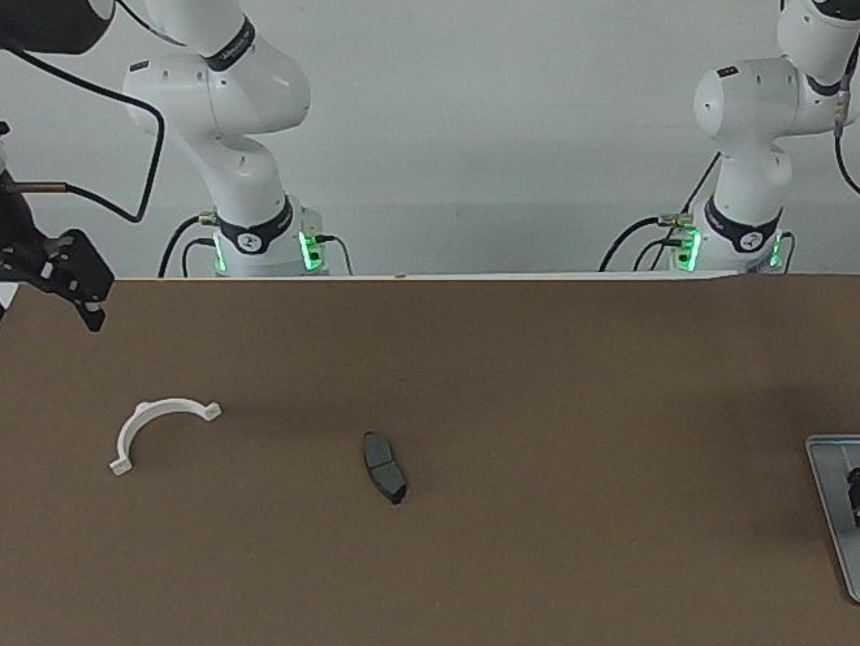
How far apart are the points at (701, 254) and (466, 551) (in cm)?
72.1
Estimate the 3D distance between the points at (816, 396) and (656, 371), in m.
0.22
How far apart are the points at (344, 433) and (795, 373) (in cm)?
63.8
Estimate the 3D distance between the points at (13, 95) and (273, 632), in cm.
137.7
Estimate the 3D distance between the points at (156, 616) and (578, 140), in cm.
134.0
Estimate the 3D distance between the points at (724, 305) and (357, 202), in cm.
102.9
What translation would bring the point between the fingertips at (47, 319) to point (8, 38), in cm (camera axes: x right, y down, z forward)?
7.7, -16.7, -17.9
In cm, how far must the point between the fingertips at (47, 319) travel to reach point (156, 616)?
36.5
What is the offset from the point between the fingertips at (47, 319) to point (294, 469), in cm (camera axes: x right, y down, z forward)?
14.1, 15.0, 31.2
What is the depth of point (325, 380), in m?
1.12
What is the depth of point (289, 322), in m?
1.18
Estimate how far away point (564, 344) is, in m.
1.17
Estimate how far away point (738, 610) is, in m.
0.93
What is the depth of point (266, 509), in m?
1.00
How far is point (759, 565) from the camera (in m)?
0.96
